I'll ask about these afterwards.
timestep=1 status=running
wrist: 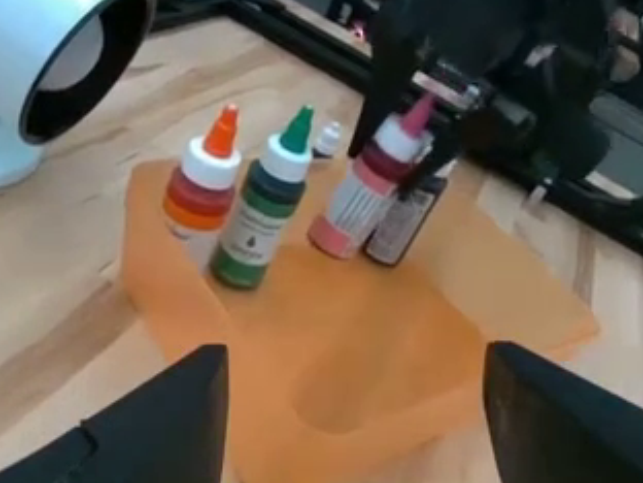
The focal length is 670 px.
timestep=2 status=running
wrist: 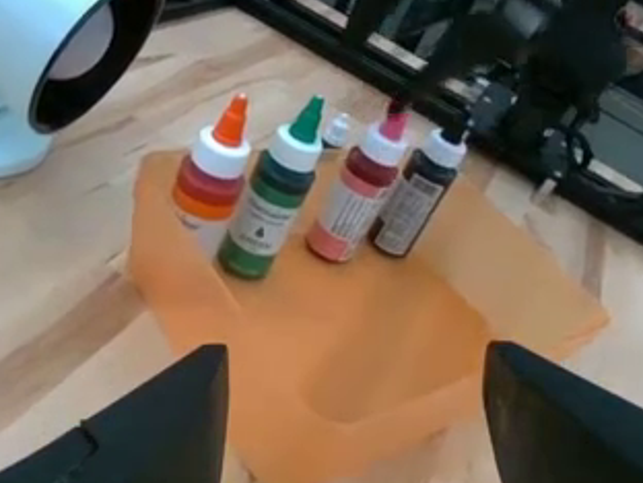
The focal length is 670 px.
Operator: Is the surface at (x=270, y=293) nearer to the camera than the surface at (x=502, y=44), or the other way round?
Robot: The surface at (x=502, y=44)
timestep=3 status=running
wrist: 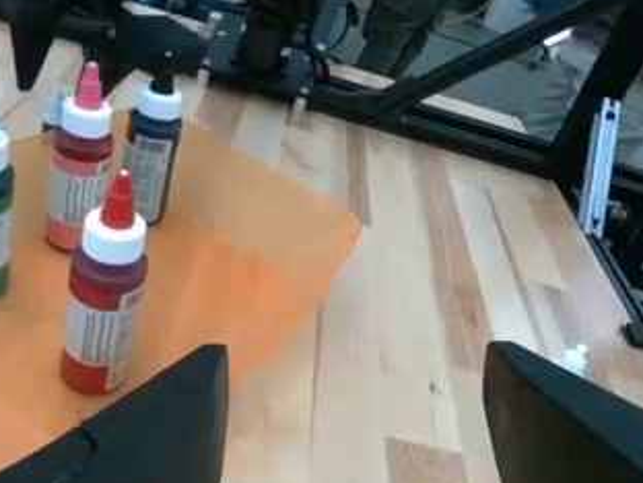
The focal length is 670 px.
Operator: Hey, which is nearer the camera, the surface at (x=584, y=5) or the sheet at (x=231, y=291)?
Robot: The sheet at (x=231, y=291)
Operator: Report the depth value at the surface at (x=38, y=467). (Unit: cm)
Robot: 6.4 cm
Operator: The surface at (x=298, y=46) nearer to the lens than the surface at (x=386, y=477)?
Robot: No
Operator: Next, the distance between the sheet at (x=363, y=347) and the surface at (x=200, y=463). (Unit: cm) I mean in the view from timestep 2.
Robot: 33.1 cm
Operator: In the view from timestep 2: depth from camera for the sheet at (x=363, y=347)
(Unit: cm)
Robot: 41.2 cm
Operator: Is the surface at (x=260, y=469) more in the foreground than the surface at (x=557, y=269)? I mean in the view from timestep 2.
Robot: Yes
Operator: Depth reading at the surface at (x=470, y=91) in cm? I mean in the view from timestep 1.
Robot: 38.7 cm
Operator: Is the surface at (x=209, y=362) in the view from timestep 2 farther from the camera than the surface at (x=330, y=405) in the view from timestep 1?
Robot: No
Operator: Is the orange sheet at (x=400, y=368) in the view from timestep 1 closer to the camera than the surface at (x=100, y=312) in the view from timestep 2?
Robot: No
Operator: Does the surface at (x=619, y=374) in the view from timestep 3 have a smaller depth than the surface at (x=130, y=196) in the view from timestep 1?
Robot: No
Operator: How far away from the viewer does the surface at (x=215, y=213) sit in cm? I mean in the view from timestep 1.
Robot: 34.2 cm
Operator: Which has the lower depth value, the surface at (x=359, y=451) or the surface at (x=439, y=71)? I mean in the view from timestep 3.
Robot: The surface at (x=359, y=451)
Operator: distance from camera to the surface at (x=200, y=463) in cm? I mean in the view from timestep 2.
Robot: 8.6 cm
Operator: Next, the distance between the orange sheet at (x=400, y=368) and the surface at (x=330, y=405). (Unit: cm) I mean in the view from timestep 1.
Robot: 6.9 cm
